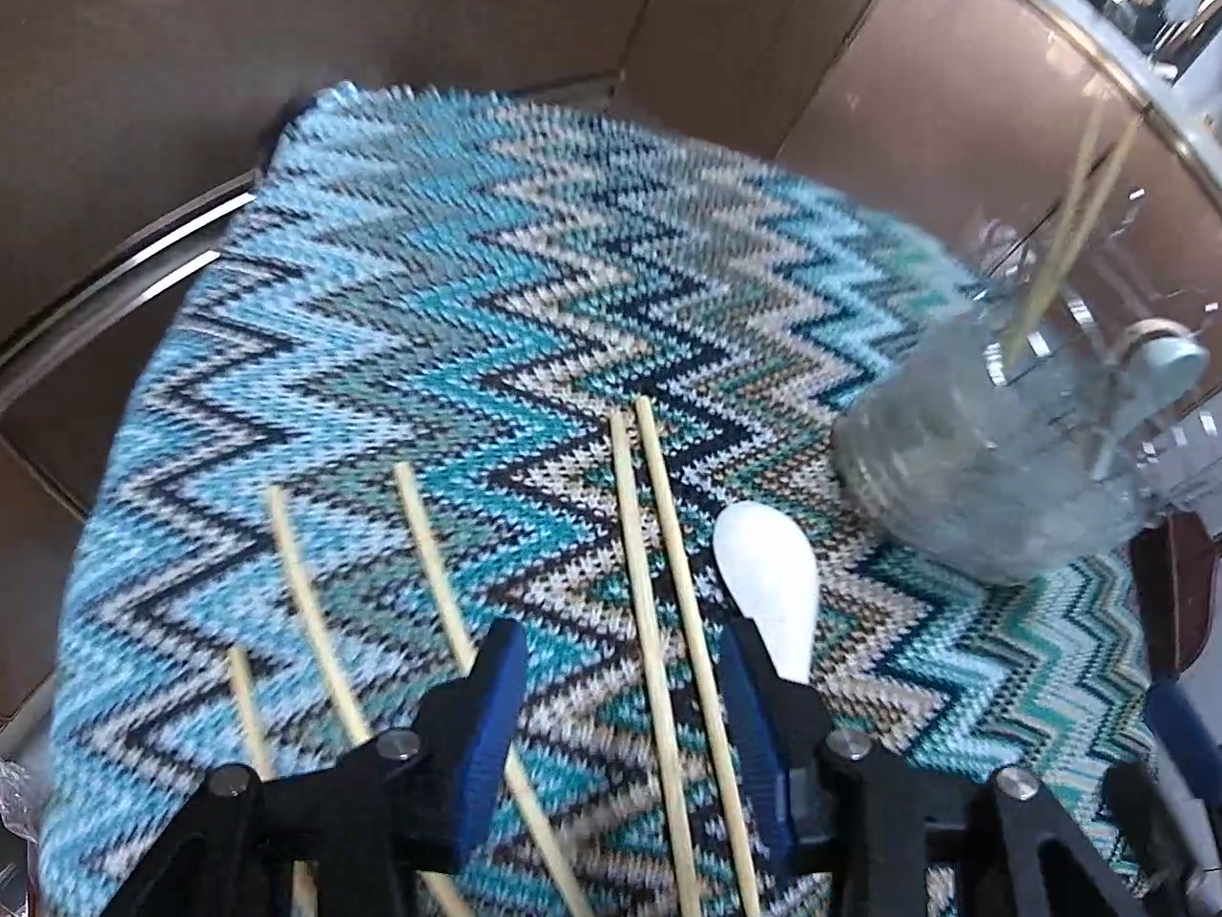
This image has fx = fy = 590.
[request] Taking x as the pixel column, increasing rightward, which object would argmin over x return: the pale wooden chopstick at column 529, row 807 or the white spoon at column 763, row 553?
[reply] The pale wooden chopstick.
[request] Counting sideways only, which of the pale wooden chopstick at column 529, row 807 or the white spoon at column 763, row 553 sits farther from the left side of the frame?
[reply] The white spoon.
[request] With pixel rows counted downward from the top edge, which has the larger row number, the pale wooden chopstick at column 529, row 807 or the white spoon at column 763, row 553?
[reply] The pale wooden chopstick.
